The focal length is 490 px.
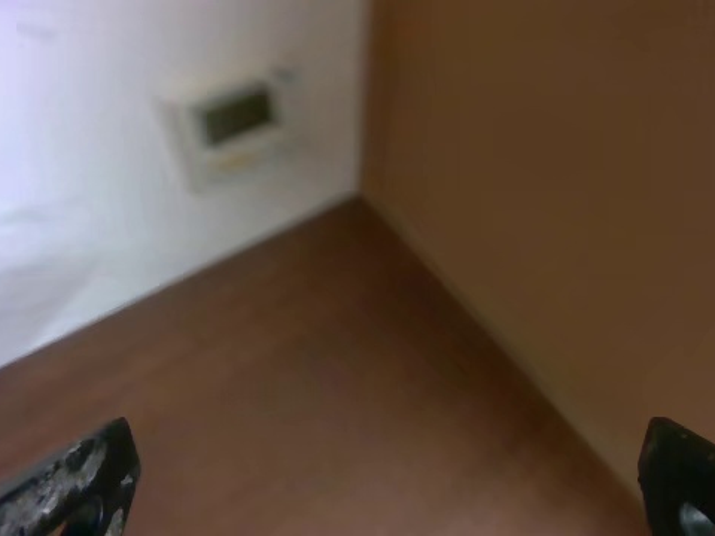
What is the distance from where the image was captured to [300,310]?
2.052ft

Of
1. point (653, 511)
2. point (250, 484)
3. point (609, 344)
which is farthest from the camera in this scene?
point (250, 484)

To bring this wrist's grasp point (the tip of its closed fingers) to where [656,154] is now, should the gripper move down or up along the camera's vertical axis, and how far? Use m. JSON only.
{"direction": "up", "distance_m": 0.119}

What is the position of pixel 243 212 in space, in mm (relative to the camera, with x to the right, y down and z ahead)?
(-137, -68, 602)

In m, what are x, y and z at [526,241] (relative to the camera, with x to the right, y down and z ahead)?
(0.178, -0.027, 0.495)

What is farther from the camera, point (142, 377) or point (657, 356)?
point (142, 377)

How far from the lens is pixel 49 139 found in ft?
1.320

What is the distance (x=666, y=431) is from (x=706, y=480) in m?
0.012

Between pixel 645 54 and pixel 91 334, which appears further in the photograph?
pixel 91 334

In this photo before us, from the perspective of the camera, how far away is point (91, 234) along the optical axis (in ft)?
1.630

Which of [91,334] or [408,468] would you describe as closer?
[408,468]

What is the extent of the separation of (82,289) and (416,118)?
0.416 meters

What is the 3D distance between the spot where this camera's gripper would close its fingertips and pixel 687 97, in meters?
0.335

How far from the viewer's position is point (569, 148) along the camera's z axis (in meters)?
0.400

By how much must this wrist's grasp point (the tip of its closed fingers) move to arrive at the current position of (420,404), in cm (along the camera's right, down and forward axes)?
(6.9, 12.6, 47.1)

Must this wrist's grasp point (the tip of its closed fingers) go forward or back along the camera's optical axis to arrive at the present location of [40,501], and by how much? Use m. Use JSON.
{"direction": "back", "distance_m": 0.024}

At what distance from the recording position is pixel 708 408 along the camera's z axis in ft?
1.278

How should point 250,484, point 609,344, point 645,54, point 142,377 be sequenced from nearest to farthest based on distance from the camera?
point 645,54, point 609,344, point 250,484, point 142,377

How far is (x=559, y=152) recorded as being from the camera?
0.411 m

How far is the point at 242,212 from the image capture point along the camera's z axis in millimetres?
600

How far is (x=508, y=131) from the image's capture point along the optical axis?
17.76 inches

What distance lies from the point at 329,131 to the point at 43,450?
0.458m

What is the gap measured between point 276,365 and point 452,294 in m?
0.249

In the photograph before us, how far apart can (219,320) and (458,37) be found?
420 millimetres

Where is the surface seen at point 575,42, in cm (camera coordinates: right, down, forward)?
(16.7, -17.2, 35.4)

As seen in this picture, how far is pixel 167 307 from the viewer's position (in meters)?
0.617

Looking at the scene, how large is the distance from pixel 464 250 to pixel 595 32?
29.9cm
